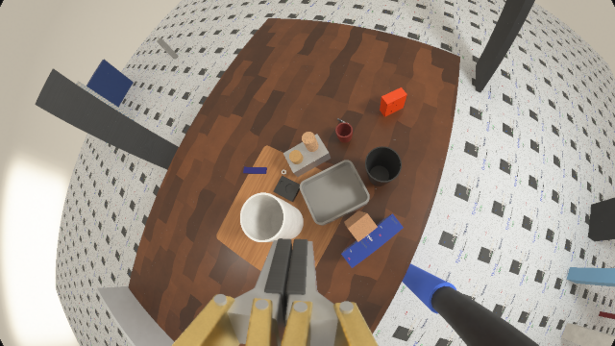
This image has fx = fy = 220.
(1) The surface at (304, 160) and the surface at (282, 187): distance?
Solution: roughly 10.1 centimeters
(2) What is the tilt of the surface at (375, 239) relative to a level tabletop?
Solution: roughly 0 degrees
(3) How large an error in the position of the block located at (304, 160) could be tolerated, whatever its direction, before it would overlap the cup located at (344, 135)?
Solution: roughly 4.5 centimeters
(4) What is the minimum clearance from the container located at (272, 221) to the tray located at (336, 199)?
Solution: roughly 2.8 centimeters
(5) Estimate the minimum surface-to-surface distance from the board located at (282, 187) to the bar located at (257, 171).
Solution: roughly 5.3 centimeters
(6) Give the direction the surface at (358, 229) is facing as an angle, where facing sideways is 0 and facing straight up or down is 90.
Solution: roughly 80 degrees
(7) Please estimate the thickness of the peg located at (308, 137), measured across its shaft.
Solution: roughly 3.4 centimeters
